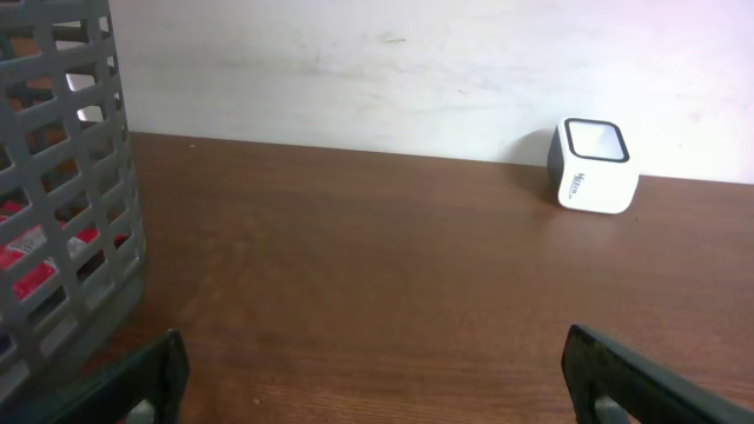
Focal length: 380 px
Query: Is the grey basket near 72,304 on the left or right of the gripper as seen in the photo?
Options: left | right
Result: left
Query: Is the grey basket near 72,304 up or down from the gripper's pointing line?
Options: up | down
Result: down
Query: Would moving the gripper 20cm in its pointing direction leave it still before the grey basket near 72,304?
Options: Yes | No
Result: No
